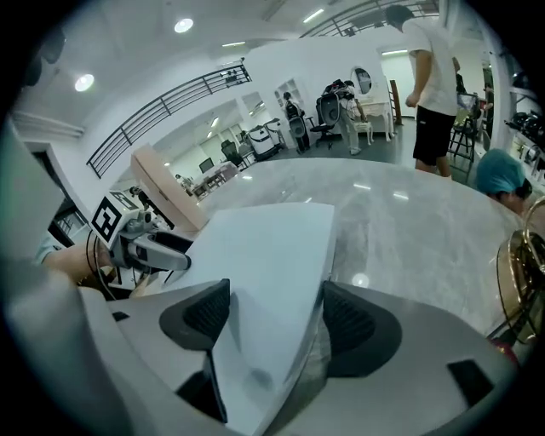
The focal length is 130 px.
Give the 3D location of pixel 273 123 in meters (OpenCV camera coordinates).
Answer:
(-0.044, -3.147, 3.609)

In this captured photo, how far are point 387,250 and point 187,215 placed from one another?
48.7 cm

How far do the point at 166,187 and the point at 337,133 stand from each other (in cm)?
368.3

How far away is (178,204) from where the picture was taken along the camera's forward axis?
1.097 ft

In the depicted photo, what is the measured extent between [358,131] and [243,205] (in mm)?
2808

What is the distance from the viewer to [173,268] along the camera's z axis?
14.9cm

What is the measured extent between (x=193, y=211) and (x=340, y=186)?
1.412ft

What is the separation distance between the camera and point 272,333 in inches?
2.48

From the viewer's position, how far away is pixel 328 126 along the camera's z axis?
96.81 inches

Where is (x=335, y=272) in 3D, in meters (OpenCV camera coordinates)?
(0.081, 0.071, 0.157)

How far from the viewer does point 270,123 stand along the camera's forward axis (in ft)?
11.856

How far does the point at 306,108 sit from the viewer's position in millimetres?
2675

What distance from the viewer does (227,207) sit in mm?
455

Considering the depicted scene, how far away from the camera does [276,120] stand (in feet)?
11.933

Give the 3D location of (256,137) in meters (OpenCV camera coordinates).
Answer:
(-0.559, -2.497, 3.498)

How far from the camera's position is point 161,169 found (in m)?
0.285

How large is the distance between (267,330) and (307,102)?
4054mm

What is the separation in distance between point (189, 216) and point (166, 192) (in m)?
0.101
